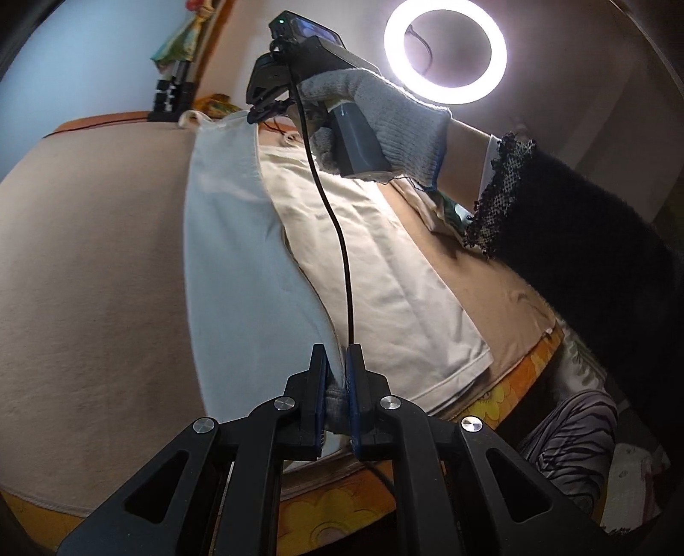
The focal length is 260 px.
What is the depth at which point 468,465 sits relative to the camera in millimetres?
49

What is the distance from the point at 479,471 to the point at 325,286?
0.194 m

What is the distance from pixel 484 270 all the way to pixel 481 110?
0.552 meters

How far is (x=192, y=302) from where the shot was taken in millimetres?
169

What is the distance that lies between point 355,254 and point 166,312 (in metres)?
0.192

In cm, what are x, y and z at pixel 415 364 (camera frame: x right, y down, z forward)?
(6.8, 7.0, 21.3)

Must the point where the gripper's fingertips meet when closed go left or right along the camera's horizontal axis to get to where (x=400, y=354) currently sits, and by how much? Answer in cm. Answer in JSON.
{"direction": "right", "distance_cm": 5.4}

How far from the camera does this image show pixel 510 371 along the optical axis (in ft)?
0.931

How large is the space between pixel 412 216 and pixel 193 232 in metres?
0.360

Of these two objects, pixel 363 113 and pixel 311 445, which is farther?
pixel 363 113

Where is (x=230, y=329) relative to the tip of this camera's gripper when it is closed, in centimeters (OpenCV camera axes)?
(-6.9, -0.5, 3.0)

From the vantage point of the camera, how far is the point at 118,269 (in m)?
0.153

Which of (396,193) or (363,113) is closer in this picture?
(363,113)

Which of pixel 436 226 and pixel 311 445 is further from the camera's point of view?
pixel 436 226

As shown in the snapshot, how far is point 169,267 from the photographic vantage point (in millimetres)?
180

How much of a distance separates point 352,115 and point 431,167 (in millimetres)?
72

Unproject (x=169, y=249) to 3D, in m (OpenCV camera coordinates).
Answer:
(-0.142, -0.029, 0.189)

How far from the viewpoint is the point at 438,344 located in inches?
9.48

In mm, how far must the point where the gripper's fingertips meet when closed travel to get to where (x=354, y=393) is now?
44

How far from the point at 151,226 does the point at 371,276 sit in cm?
22.3

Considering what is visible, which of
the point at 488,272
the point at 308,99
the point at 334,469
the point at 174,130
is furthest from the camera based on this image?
the point at 488,272

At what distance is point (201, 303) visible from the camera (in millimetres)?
169

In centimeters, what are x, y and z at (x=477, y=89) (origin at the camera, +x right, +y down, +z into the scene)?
(29.7, -41.0, 37.8)

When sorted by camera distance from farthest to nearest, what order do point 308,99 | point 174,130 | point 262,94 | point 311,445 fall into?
point 174,130 > point 262,94 > point 308,99 > point 311,445

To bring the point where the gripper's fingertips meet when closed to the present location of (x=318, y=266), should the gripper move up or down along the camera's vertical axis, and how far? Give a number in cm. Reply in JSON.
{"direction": "up", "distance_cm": 5.0}

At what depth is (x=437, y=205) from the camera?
0.414 m

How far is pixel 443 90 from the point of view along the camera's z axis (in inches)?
15.75
